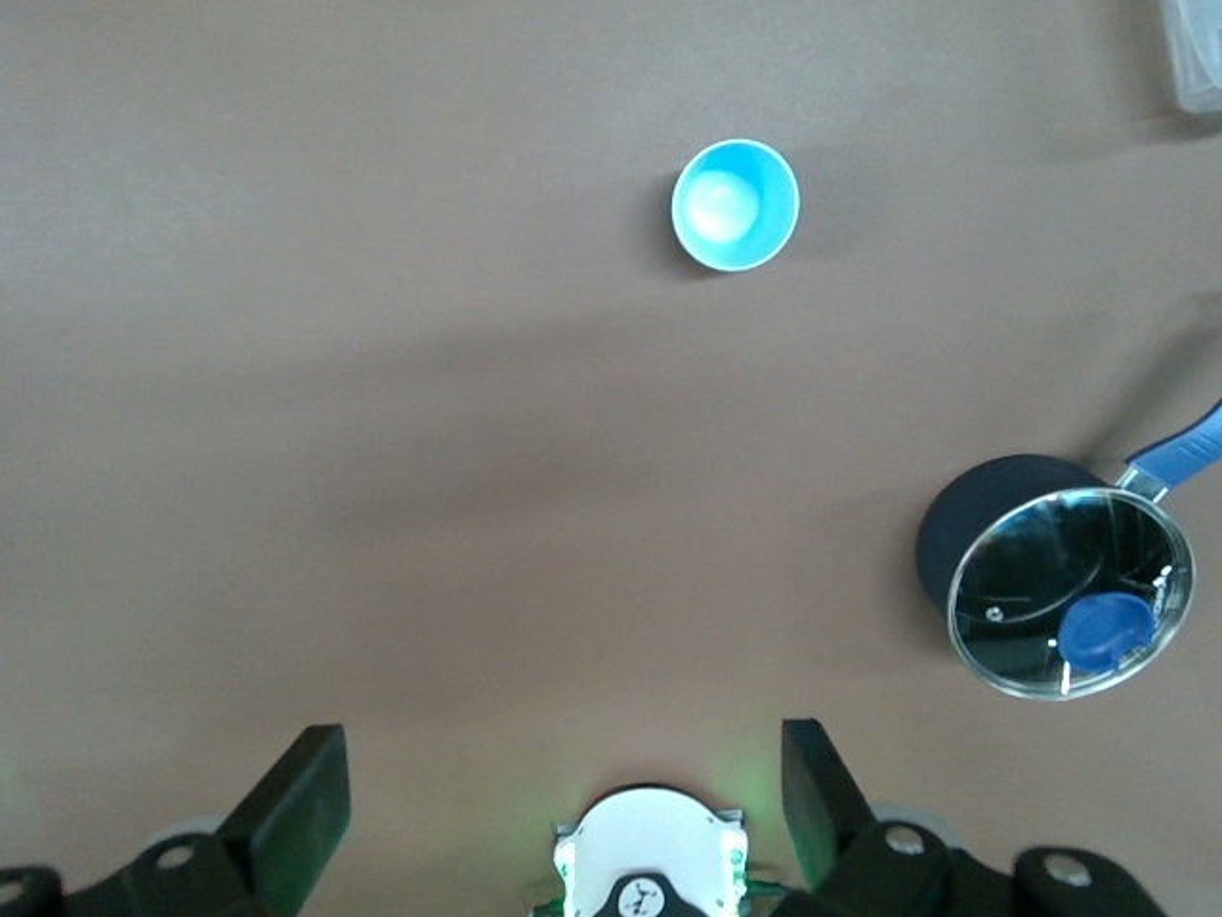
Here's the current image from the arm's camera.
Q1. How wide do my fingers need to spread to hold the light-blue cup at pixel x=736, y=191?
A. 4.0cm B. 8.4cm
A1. B.

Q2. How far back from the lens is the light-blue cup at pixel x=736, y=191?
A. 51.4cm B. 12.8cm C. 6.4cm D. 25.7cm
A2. A.

